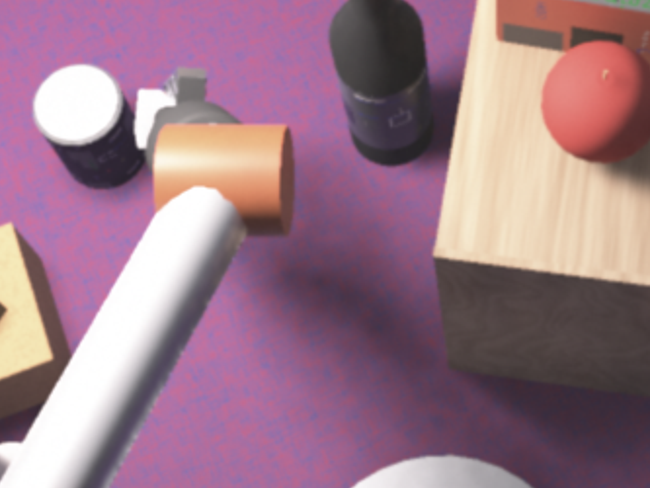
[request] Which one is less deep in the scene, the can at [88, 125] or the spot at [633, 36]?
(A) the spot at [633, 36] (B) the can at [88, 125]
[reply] (A)
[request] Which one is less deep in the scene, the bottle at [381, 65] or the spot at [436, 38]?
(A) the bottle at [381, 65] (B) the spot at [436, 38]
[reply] (A)
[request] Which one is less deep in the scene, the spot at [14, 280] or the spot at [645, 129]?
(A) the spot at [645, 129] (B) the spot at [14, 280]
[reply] (A)
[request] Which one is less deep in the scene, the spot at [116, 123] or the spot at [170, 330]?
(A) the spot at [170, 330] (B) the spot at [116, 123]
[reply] (A)
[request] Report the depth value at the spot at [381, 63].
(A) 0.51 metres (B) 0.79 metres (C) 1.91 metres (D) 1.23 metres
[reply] (D)
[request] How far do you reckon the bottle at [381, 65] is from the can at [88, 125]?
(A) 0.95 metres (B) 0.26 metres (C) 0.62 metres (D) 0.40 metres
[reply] (B)
